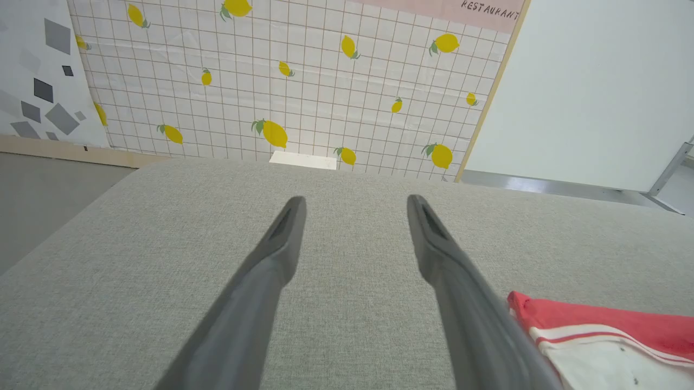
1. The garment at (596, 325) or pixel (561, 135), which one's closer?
garment at (596, 325)
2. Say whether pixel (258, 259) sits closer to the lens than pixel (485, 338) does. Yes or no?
No.
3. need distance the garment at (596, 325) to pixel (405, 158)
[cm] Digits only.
77.9
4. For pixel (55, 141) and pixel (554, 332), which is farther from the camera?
pixel (55, 141)
